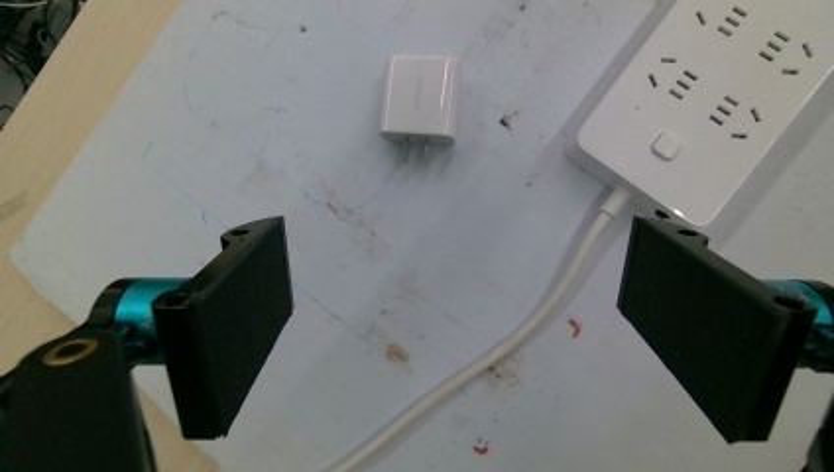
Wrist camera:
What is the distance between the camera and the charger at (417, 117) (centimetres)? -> Looks like 25.3 cm.
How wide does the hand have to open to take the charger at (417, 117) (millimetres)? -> My estimate is 44 mm.
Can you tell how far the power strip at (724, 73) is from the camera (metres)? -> The camera is 0.231 m from the power strip at (724, 73).
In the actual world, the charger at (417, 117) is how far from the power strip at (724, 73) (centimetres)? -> Roughly 17.0 cm in a straight line.
